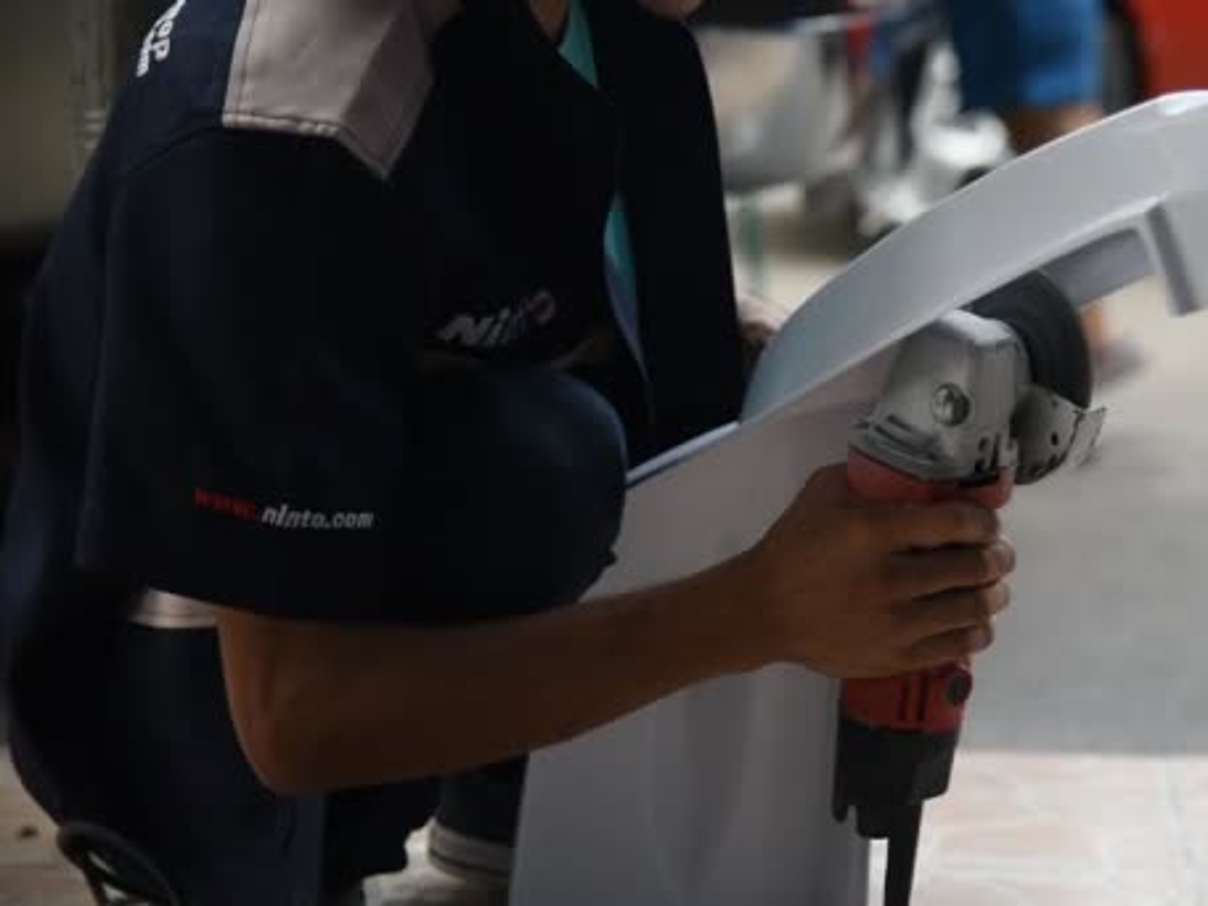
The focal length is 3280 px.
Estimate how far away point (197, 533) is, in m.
1.617
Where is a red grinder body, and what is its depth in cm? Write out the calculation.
Location: (904, 703)
Edges: (886, 835), (928, 483)
Size in the image = √((928 - 886)² + (835 - 483)²) = 354 px
Real size ≈ 19.2 cm
Distance = focal length × real size / size in the image = 3280 × 19.2 / 354 = 177.9 cm
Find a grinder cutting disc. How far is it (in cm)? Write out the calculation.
Location: (1045, 335)
Edges: (1007, 284), (1090, 403)
Size in the image = √((1090 - 1007)² + (403 - 284)²) = 145 px
Real size ≈ 7.7 cm
Distance = focal length × real size / size in the image = 3280 × 7.7 / 145 = 174.2 cm
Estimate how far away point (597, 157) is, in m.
1.750
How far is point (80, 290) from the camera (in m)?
1.723
